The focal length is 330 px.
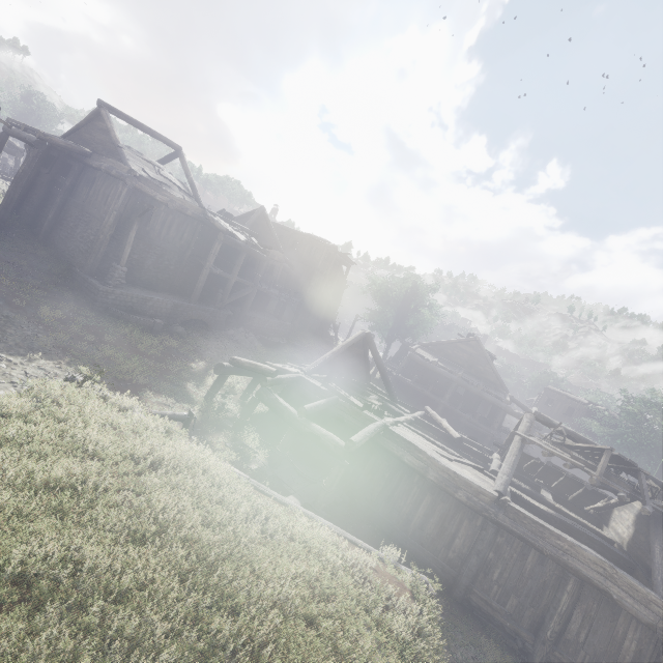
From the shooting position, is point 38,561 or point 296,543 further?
point 296,543

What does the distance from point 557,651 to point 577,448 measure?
6.78 meters

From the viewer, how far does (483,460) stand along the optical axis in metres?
17.2

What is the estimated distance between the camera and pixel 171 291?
22156mm

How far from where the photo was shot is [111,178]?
1797 centimetres

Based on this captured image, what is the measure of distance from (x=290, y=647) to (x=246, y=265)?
2562 cm

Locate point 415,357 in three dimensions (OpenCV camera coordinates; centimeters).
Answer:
(751, 235, 2950)

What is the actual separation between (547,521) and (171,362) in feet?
56.1

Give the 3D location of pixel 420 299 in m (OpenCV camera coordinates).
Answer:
(10.43, -3.72, 39.03)

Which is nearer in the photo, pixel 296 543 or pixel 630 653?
pixel 296 543

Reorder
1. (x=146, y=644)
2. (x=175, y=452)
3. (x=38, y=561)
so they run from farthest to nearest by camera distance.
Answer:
1. (x=175, y=452)
2. (x=38, y=561)
3. (x=146, y=644)

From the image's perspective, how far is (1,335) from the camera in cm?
1151

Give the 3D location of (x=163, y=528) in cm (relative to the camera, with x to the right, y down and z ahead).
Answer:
(-209, 245, 412)

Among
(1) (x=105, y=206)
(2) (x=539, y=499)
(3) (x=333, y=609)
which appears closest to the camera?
(3) (x=333, y=609)

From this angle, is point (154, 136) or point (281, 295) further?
point (281, 295)

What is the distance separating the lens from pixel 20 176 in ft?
57.5

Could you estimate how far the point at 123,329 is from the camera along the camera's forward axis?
16391 millimetres

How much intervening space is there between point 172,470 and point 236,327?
66.3 feet

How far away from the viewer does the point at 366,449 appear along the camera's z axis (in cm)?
1322

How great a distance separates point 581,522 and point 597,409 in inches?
758

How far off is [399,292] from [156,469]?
39676 millimetres

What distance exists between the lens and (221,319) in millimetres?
23062

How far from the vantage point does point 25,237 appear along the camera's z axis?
18.8 meters
